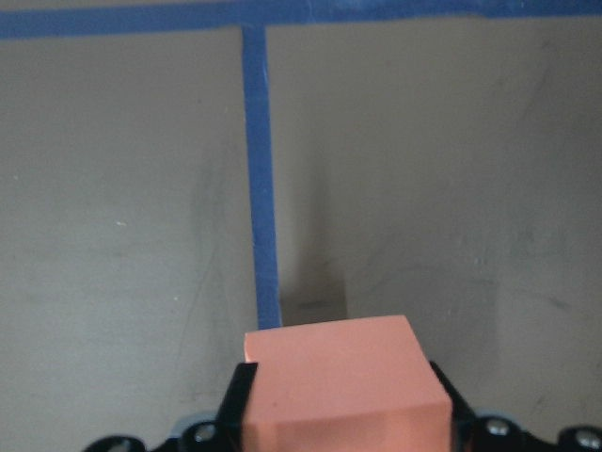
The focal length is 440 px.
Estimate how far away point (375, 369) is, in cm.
13.9
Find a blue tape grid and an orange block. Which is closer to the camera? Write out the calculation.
Blue tape grid: pixel (251, 14), depth ≈ 17.1 cm
Orange block: pixel (345, 385), depth ≈ 13.2 cm
Comparison: 13.2 < 17.1
Closer to the camera: orange block
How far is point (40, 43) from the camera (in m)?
0.17
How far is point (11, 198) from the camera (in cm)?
18.3
